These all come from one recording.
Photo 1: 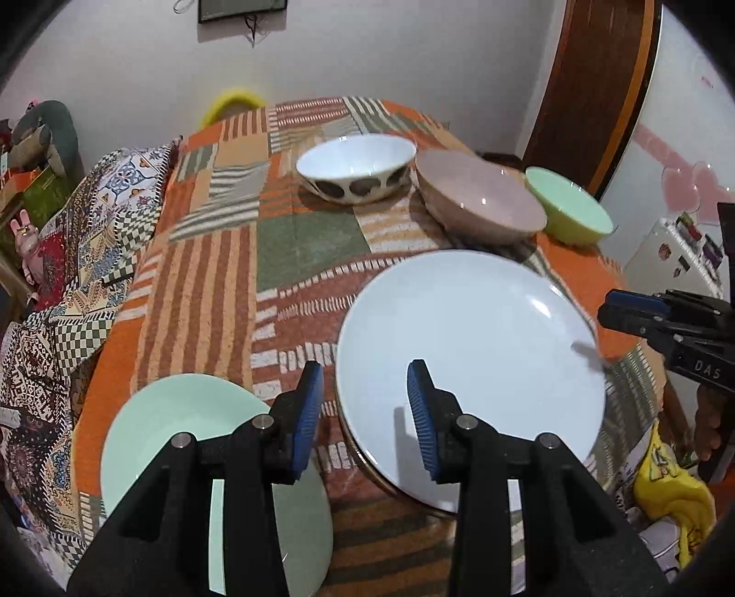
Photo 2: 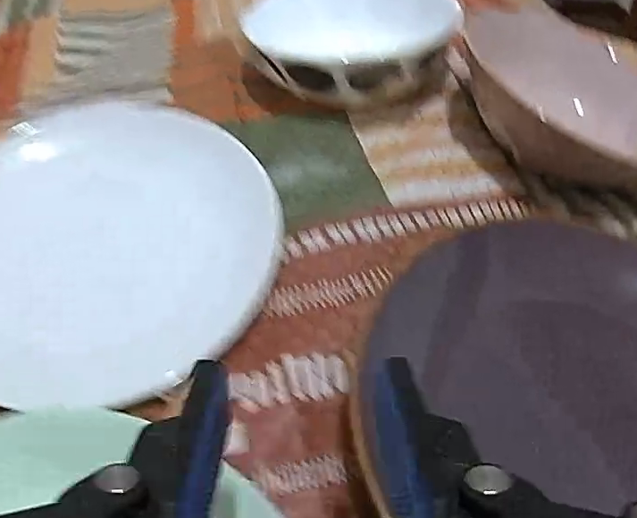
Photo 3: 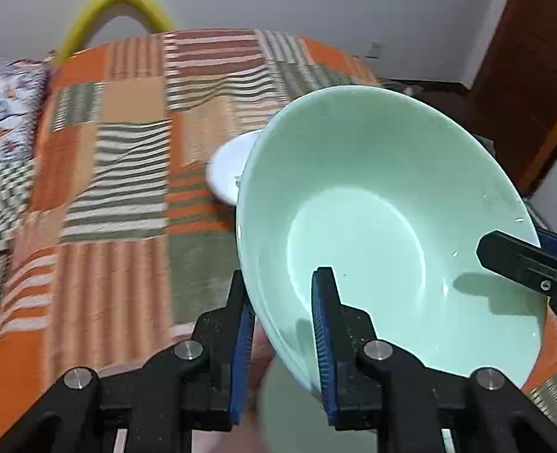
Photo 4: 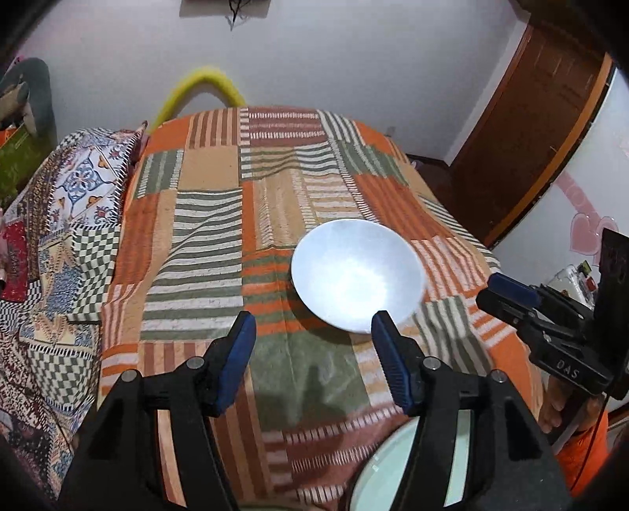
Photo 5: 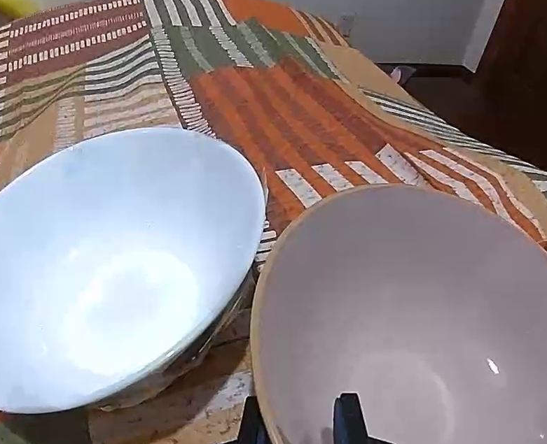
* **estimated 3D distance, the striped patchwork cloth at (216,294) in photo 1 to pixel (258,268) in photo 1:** 0.049 m
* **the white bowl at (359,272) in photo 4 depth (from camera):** 0.303 m
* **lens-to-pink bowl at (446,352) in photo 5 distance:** 0.171 m
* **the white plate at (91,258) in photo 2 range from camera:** 0.253 m
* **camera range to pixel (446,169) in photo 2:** 0.293 m
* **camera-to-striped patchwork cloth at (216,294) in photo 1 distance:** 0.237 m
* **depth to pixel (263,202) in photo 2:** 0.270 m
